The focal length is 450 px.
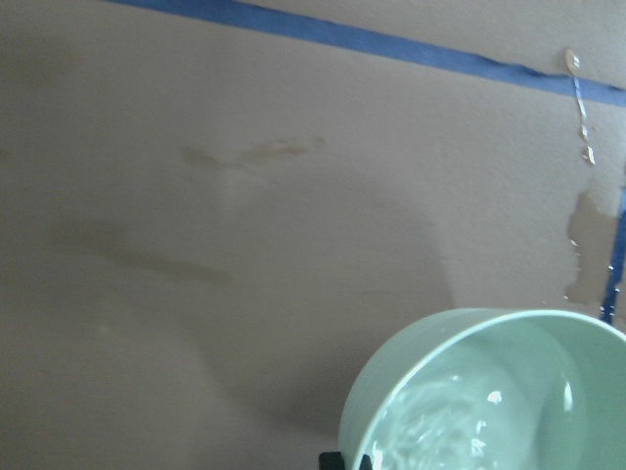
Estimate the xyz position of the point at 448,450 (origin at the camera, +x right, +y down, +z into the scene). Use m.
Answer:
(0.059, 0.093, 0.197)

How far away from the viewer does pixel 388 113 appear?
204 mm

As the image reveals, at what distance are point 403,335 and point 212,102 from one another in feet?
0.39

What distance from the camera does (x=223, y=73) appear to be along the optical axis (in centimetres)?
18.3

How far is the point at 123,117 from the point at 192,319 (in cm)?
8.6

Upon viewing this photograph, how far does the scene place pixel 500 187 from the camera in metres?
0.22

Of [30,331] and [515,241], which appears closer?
[30,331]

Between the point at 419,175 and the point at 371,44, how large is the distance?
2.43 inches

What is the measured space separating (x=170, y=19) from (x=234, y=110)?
1.61 inches

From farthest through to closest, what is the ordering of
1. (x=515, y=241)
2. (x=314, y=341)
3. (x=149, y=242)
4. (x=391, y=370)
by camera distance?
(x=515, y=241)
(x=314, y=341)
(x=149, y=242)
(x=391, y=370)

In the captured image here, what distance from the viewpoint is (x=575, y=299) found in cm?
24.4

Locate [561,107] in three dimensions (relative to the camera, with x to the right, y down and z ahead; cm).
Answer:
(12.5, -6.6, 22.8)

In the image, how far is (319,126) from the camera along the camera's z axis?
19.6 centimetres

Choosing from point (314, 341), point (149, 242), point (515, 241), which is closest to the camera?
point (149, 242)

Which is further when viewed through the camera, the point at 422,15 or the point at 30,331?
the point at 422,15

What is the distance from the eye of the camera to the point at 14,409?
0.581 feet

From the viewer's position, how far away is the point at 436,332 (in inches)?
6.41

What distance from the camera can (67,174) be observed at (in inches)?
6.79

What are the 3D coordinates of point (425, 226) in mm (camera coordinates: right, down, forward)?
(53, -5, 216)

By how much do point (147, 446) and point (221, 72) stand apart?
0.16m

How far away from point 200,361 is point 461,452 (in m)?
0.12

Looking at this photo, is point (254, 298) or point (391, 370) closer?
point (391, 370)

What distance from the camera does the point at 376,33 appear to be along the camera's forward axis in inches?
7.80
